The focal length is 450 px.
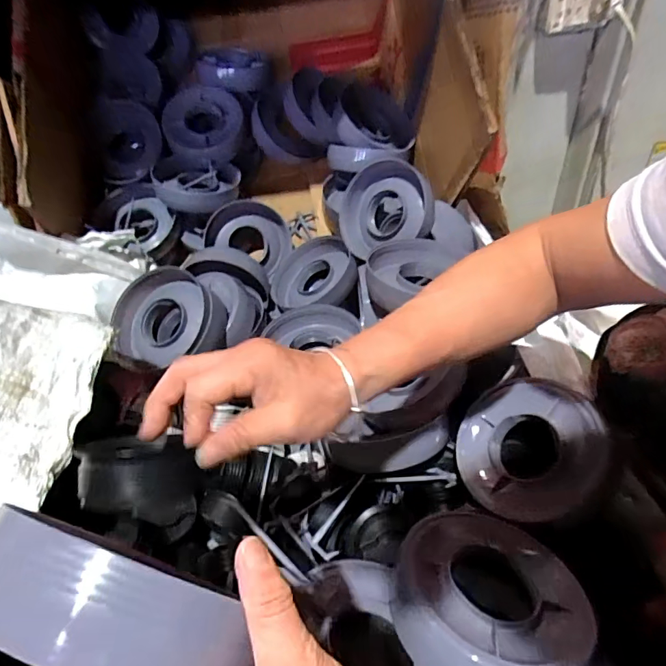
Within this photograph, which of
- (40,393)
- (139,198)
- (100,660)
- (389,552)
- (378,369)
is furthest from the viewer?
(139,198)

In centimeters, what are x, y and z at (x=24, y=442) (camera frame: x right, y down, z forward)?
(-27.9, 9.9, 40.5)

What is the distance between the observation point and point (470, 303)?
1.076ft

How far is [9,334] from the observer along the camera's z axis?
1.489 feet

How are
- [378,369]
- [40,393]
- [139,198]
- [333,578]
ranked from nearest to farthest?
[378,369] < [333,578] < [40,393] < [139,198]

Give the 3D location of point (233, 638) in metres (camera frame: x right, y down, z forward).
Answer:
(-0.043, 0.134, 0.197)

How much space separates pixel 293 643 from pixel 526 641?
0.235 metres

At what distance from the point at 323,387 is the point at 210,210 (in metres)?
0.585

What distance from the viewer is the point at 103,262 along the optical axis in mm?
676

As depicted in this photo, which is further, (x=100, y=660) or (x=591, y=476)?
(x=591, y=476)

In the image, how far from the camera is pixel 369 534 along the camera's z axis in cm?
49.7

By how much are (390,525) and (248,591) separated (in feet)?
1.080

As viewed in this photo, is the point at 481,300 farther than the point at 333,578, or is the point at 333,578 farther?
the point at 333,578

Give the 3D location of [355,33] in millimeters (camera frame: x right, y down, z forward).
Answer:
(51, -675, 1000)

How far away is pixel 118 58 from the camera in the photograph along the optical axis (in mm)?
856

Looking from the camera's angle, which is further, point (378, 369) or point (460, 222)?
point (460, 222)

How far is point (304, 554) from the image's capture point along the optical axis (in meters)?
0.495

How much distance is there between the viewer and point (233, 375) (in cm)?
26.2

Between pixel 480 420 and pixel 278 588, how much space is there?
0.366 metres

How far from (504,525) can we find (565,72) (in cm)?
65.1

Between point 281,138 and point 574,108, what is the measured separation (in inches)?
20.14

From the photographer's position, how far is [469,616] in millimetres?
348

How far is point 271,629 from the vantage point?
193mm
